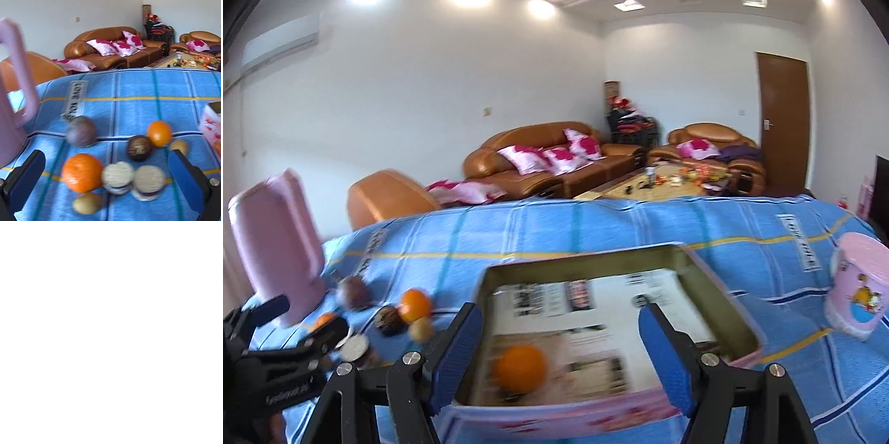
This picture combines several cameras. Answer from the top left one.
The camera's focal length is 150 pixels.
Query: Tell me if the purple passion fruit at (81, 135) would slide into a 20 mm opening without touching the sides.
Result: nope
Query: What's the z-distance of the dark round fruit at (139, 147) from the camera in mm? Number only.
Result: 182
Query: will need to grip the dark round fruit at (139, 147), how wide is it
Use mm. Number only.
Result: 36
Query: What depth would a depth sensor at the camera report for the purple passion fruit at (81, 135) in mm? Number only.
Result: 199
Query: In this picture, how far from the camera is the blue cloth at (135, 98) in mm? Number only.
Result: 270
